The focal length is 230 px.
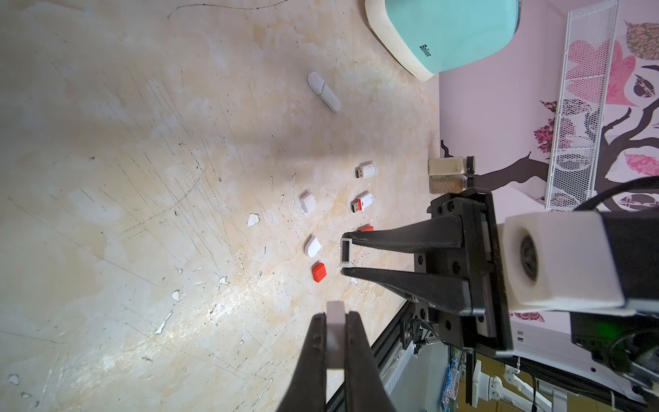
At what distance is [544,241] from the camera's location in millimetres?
96

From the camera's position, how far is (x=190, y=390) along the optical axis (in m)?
0.183

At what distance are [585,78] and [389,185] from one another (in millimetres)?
563

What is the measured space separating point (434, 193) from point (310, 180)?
48.5 centimetres

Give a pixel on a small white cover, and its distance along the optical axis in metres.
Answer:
(335, 322), 0.085 metres

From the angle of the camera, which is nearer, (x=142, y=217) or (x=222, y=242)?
(x=142, y=217)

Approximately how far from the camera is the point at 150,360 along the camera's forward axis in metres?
0.162

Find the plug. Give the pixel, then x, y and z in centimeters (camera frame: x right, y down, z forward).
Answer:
(345, 242), at (1.0, 3.1, 16.9)

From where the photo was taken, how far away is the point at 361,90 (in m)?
0.363

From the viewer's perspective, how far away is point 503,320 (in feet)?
0.461

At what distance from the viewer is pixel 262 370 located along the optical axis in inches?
9.25

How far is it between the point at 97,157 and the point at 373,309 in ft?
1.349

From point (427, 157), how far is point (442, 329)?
533 millimetres

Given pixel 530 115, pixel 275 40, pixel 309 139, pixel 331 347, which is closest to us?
pixel 331 347

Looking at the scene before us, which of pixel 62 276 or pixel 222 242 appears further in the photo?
pixel 222 242

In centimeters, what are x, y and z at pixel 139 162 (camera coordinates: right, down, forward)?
(-12.9, -2.2, 15.5)

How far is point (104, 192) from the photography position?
142mm

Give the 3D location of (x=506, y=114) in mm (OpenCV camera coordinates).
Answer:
(501, -225, 662)

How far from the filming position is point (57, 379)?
0.426 feet
